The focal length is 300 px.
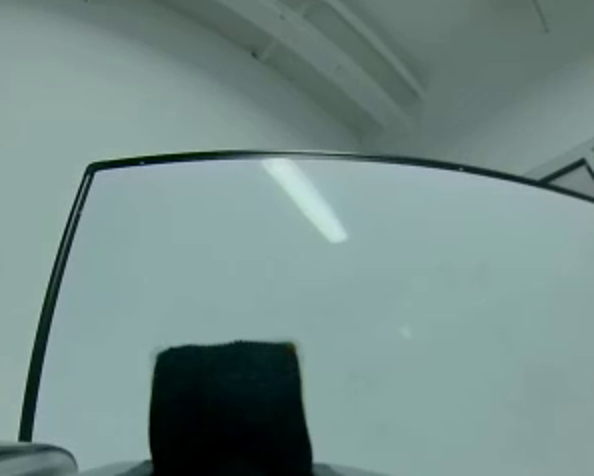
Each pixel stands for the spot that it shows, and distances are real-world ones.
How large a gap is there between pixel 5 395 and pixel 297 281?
1.908 ft

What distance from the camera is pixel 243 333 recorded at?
31.3 centimetres

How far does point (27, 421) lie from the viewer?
0.210m

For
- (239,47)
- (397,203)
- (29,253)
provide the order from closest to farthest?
(397,203)
(29,253)
(239,47)

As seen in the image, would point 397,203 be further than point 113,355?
Yes

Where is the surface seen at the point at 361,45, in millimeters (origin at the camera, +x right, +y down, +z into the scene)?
(455, -1294, 1972)

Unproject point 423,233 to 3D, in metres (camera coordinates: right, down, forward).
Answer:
(0.178, -0.011, 0.431)

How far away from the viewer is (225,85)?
1490 millimetres

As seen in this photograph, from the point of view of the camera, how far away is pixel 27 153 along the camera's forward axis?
0.617m

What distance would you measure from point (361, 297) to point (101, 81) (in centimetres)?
115.8

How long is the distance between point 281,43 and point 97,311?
6.866 feet

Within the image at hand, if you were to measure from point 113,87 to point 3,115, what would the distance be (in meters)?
0.424

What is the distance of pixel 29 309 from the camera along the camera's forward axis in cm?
46.0

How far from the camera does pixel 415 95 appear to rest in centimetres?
226.7

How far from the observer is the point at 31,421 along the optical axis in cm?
21.1

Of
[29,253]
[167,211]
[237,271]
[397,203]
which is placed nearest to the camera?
[237,271]

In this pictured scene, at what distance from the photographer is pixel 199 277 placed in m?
0.345

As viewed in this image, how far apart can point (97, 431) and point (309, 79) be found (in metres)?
2.313

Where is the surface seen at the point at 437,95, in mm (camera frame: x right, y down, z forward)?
(1022, -1052, 2158)

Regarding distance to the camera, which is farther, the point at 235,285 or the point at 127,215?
the point at 127,215

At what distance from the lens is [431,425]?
281 millimetres

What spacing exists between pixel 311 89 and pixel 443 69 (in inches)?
39.04

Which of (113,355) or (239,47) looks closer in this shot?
(113,355)
